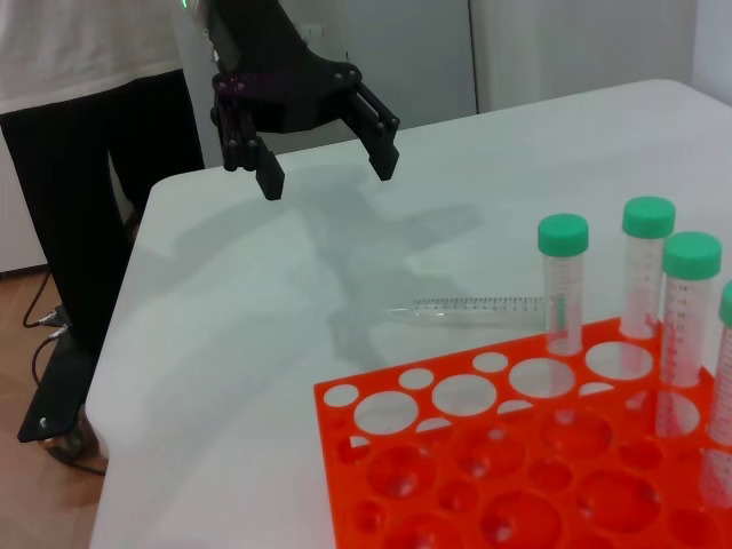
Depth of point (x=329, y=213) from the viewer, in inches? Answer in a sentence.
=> From the viewpoint of this photo, point (x=329, y=213) is 25.2 in away.
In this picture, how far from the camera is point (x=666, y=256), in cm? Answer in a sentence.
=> Point (x=666, y=256) lies at roughly 27.5 cm from the camera.
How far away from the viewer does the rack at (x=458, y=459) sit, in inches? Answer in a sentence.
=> From where the picture was taken, the rack at (x=458, y=459) is about 11.3 in away.
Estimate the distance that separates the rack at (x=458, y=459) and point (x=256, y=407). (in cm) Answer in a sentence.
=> The 3D distance between the rack at (x=458, y=459) and point (x=256, y=407) comes to 17.1 cm.
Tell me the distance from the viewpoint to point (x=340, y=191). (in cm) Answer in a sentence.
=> The estimated depth of point (x=340, y=191) from the camera is 67.8 cm.
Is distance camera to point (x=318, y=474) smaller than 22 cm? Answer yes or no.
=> No.
